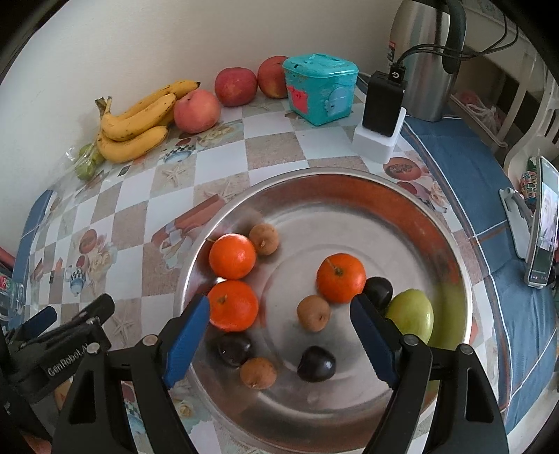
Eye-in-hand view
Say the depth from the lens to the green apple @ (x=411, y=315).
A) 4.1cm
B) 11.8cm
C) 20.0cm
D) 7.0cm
B
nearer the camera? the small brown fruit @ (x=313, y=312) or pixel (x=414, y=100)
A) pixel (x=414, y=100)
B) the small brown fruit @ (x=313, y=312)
B
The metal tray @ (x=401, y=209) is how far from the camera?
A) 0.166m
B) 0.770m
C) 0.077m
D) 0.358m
A
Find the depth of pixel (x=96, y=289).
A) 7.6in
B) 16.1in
A
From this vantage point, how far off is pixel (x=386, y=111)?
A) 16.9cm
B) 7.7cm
A
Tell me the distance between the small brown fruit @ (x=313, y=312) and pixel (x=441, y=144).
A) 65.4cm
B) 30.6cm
B
